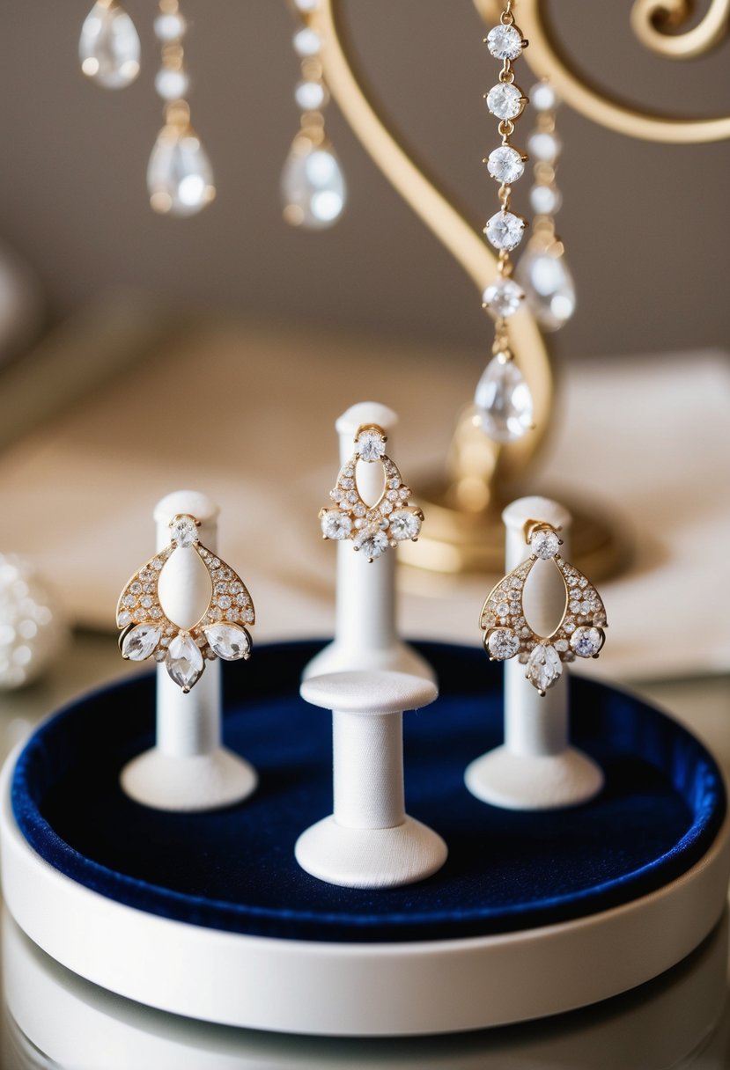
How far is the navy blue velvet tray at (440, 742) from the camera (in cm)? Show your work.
Opposite edges: (8, 791), (724, 791)
Actual size ≈ 14.1 cm
Apparent size = 724 − 8 = 716 px
Focal length ≈ 2720 px
Distance from the camera = focal length × actual size / apparent size = 2720 × 14.1 / 716 = 53.6 cm
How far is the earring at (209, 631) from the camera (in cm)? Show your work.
Opposite edges: (203, 544), (124, 659)
Actual size ≈ 2.6 cm
Apparent size = √((203 − 124)² + (659 − 544)²) = 140 px
Distance from the camera = focal length × actual size / apparent size = 2720 × 2.6 / 140 = 50.5 cm
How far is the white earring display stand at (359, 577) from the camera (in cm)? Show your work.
Opposite edges: (373, 402), (369, 670)
Actual size ≈ 5.6 cm
Apparent size = √((373 − 369)² + (670 − 402)²) = 268 px
Distance from the camera = focal length × actual size / apparent size = 2720 × 5.6 / 268 = 56.8 cm
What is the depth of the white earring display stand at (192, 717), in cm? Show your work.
Opposite edges: (164, 497), (208, 810)
Actual size ≈ 6.3 cm
Apparent size = √((208 − 164)² + (810 − 497)²) = 316 px
Distance from the camera = focal length × actual size / apparent size = 2720 × 6.3 / 316 = 54.2 cm
